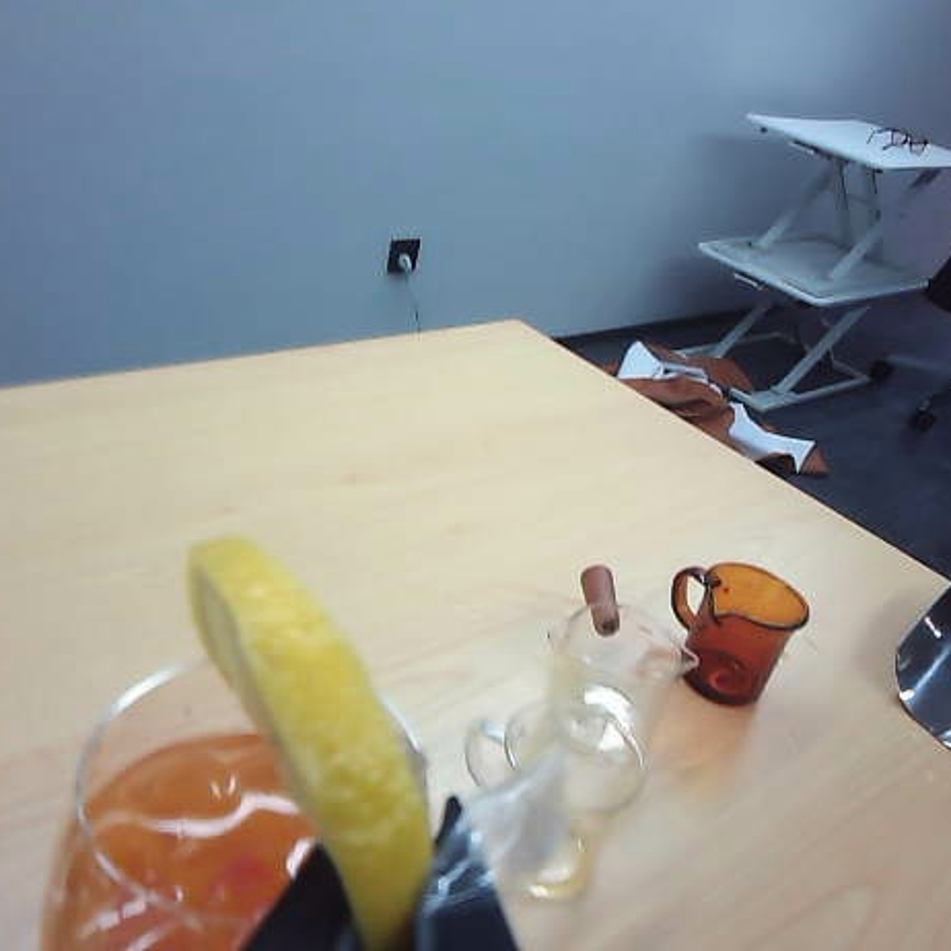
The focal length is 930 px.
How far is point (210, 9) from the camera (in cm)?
167.6
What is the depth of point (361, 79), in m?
1.963
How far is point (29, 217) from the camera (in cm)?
164.7
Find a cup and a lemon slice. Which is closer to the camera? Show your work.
Cup: pixel (748, 616), depth ~ 49.9 cm
Lemon slice: pixel (295, 674), depth ~ 8.6 cm
Comparison: 8.6 < 49.9
Closer to the camera: lemon slice
